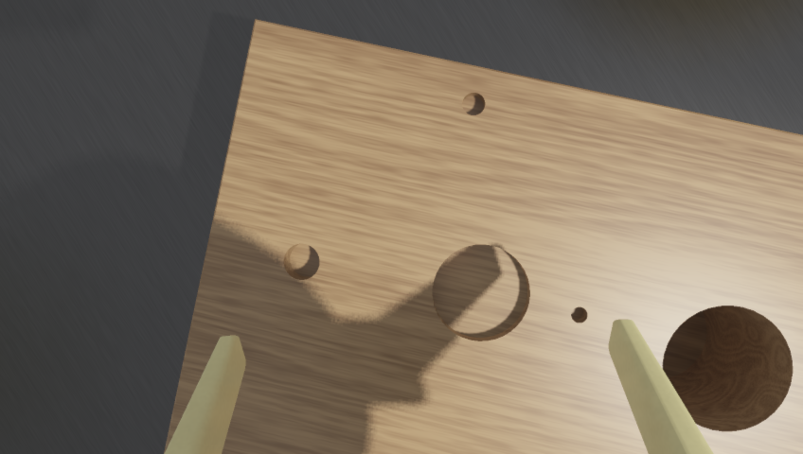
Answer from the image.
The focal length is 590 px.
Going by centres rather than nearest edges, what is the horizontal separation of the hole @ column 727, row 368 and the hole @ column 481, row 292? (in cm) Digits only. 6.7
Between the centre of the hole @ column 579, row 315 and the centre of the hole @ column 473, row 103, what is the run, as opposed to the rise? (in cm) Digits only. 6.2
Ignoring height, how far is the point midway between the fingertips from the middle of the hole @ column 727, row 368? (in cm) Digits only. 8.0
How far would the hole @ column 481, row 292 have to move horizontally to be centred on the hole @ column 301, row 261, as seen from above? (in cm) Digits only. 4.9
